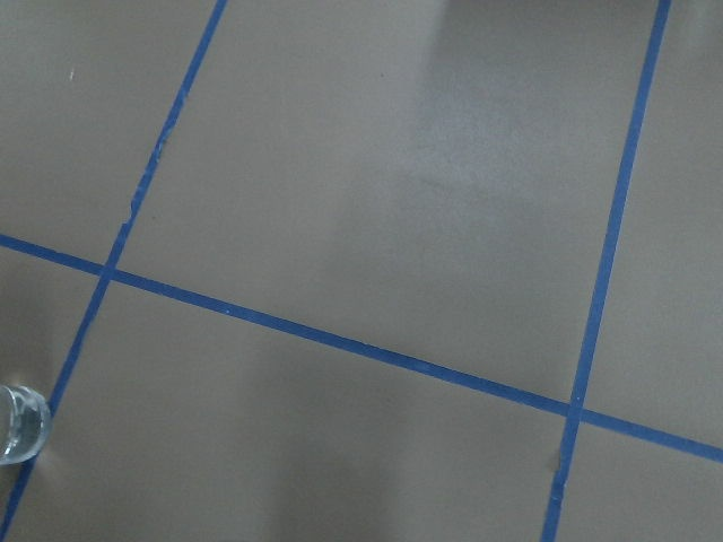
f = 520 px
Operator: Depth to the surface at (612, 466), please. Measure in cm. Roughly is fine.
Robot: Looks like 39 centimetres.
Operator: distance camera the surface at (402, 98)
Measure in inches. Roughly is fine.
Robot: Looks like 19 inches.
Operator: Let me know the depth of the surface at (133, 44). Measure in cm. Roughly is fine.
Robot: I'd say 50 centimetres.
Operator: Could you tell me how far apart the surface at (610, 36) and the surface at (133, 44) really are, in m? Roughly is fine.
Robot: That's roughly 0.45 metres.
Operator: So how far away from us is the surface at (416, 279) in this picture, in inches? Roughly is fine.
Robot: 17 inches from the camera.
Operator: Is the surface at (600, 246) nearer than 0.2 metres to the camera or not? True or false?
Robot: false
